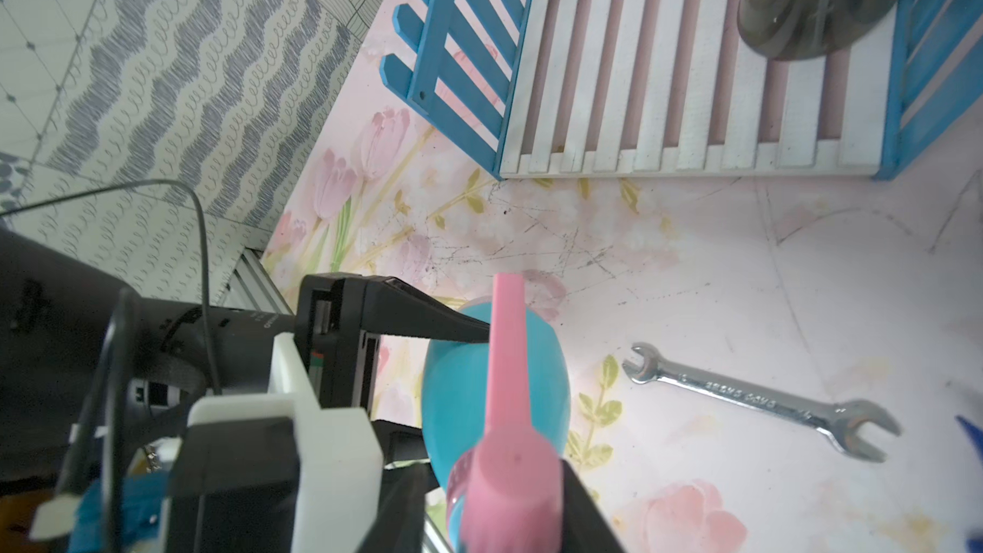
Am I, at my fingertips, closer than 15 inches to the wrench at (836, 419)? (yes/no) Yes.
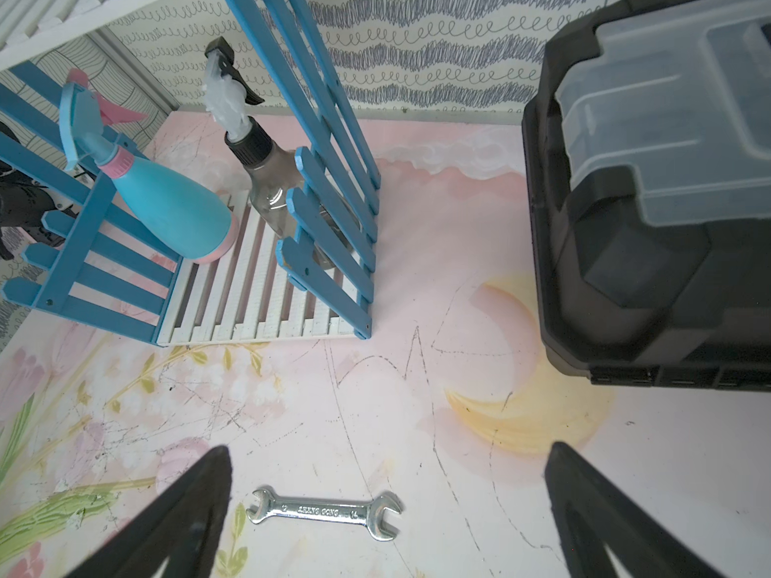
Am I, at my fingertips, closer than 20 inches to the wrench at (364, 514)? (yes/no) Yes.
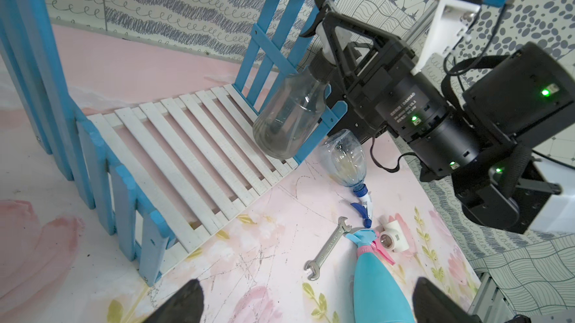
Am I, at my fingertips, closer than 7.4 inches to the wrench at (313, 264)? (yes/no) No.
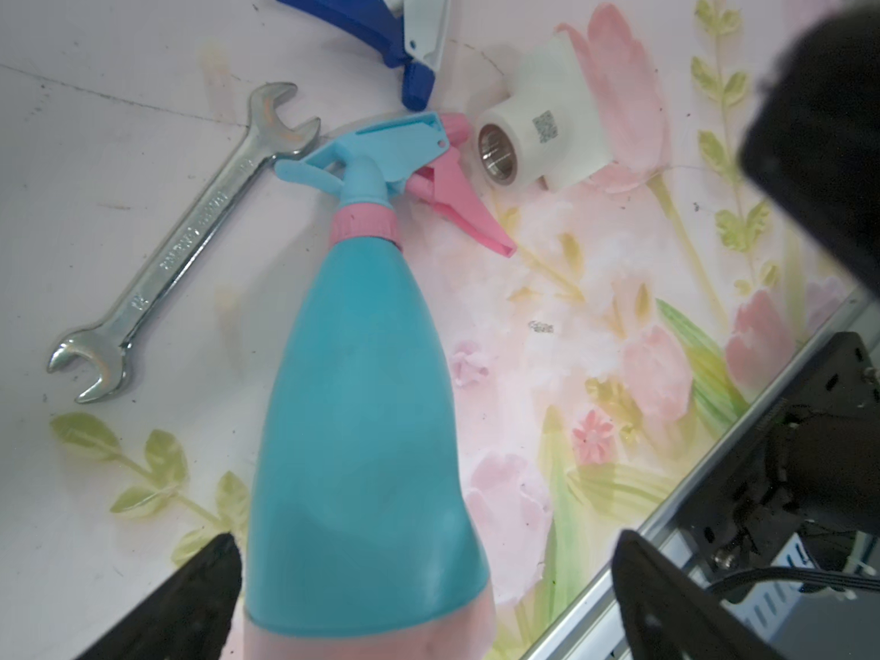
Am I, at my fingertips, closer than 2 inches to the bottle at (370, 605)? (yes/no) Yes.
